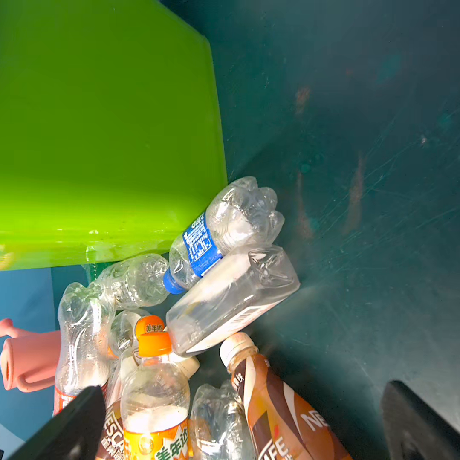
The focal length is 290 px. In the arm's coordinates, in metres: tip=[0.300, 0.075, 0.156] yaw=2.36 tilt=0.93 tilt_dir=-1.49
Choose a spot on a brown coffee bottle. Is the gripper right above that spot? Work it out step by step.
Brown coffee bottle: pixel (287, 434)
Spot straight below the gripper: (383, 324)
Gap right in the image ≈ -0.048 m
Gap up in the image ≈ -0.068 m
Image right, in the arm's axes = (cos(yaw), sin(yaw)) = (cos(2.36), sin(2.36)) = (-0.710, 0.704)
Image up, in the arm's axes = (-sin(yaw), cos(yaw)) = (-0.704, -0.710)
Move = gap right × image right + gap up × image up = -0.048 × (-0.710, 0.704) + (-0.068) × (-0.704, -0.710) = (0.082, 0.014) m
New position = tip + move = (0.300, 0.075) + (0.082, 0.014) = (0.382, 0.089) m
Length of the move = √(0.082² + 0.014²) = 0.083 m
Lined up (within 0.02 m)? 0.083 ≥ 0.02, so no
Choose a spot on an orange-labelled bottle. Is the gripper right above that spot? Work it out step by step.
Orange-labelled bottle: pixel (154, 438)
Spot straight below the gripper: (383, 324)
Gap right in the image ≈ -0.154 m
Gap up in the image ≈ -0.096 m
Image right, in the arm's axes = (cos(yaw), sin(yaw)) = (cos(2.36), sin(2.36)) = (-0.710, 0.704)
Image up, in the arm's axes = (-sin(yaw), cos(yaw)) = (-0.704, -0.710)
Move = gap right × image right + gap up × image up = -0.154 × (-0.710, 0.704) + (-0.096) × (-0.704, -0.710) = (0.177, -0.040) m
New position = tip + move = (0.300, 0.075) + (0.177, -0.040) = (0.477, 0.035) m
Length of the move = √(0.177² + (-0.040)²) = 0.181 m
Lined up (within 0.02 m)? 0.181 ≥ 0.02, so no
